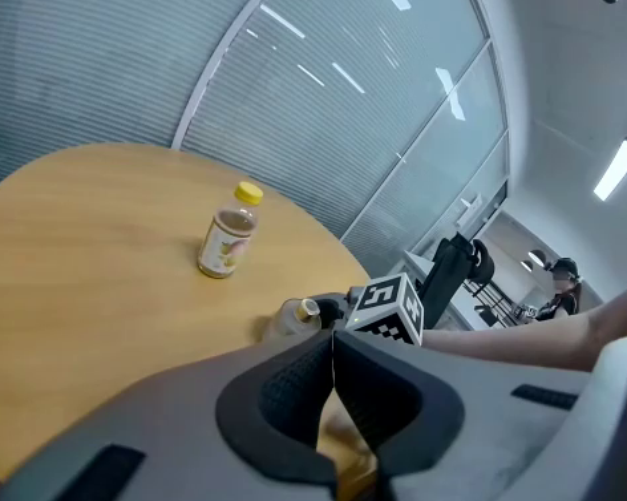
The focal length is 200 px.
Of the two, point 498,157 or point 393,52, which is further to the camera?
point 498,157

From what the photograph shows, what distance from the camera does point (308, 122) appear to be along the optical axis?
789 millimetres

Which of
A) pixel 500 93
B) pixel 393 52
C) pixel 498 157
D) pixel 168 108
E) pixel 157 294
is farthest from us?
pixel 498 157

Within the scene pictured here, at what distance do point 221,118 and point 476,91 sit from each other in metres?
1.65

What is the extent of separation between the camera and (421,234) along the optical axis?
1900 millimetres

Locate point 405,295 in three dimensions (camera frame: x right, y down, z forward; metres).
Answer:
(0.103, 0.053, 0.212)

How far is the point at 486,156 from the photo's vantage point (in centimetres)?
146.4

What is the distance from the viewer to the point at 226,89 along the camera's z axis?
1.917ft

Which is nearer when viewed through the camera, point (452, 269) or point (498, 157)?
point (452, 269)

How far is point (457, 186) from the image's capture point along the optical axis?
159.8 cm

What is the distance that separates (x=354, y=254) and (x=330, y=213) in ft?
1.76

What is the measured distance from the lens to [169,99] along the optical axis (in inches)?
20.55

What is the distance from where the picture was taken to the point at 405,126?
963 millimetres

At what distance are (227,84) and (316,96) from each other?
14.29 inches

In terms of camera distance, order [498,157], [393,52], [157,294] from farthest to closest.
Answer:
1. [498,157]
2. [393,52]
3. [157,294]

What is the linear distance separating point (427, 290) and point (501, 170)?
2501 millimetres

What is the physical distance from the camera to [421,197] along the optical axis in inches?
57.80

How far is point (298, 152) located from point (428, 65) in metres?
0.88

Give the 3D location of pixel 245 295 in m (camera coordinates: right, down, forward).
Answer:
(-0.124, 0.082, 0.356)

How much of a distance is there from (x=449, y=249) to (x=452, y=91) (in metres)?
1.07

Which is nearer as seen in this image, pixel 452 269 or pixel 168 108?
pixel 168 108

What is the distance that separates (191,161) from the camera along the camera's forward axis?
0.64 m

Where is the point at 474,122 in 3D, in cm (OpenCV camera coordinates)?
(125.6, -99.7, 110.5)
